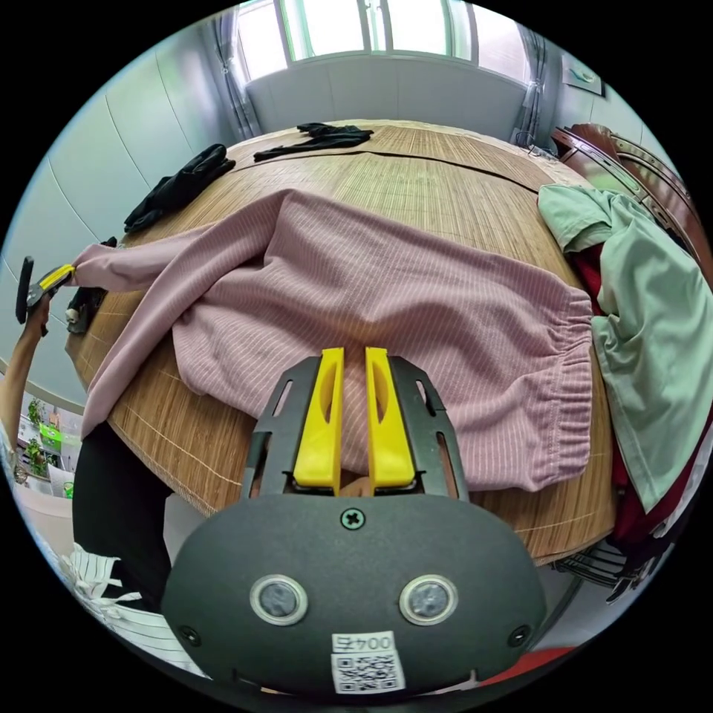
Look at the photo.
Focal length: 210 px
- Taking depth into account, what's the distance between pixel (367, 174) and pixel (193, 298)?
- 40.1 cm
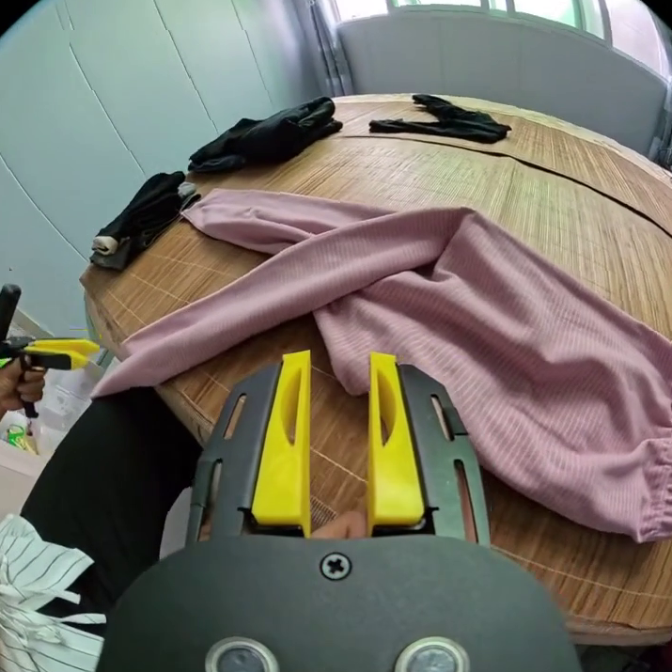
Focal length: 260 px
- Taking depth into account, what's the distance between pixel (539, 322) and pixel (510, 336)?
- 3.5 cm
